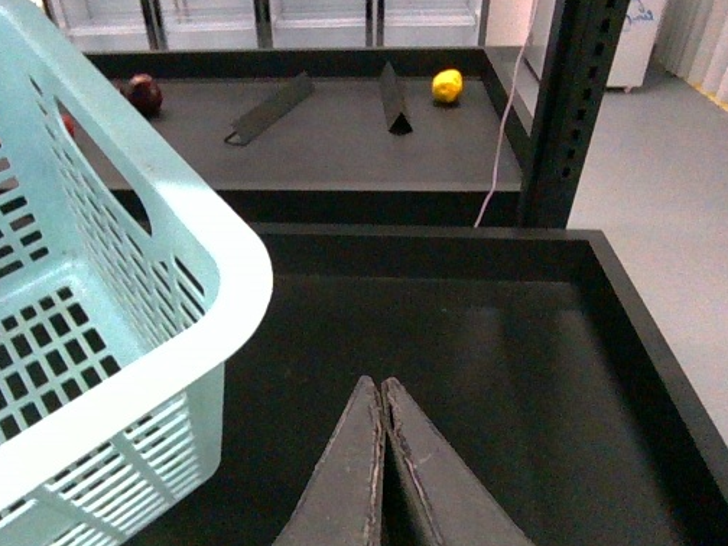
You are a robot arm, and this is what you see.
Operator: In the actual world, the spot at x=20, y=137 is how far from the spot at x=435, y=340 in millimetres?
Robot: Around 490 mm, point to point.
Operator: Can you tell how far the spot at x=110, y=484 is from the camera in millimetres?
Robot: 230 mm, roughly.
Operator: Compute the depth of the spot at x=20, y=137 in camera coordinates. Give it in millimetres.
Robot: 348 mm from the camera.
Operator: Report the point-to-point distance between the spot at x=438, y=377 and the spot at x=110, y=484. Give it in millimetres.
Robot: The distance is about 460 mm.
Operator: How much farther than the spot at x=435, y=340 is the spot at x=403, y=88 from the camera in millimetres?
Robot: 670 mm behind.
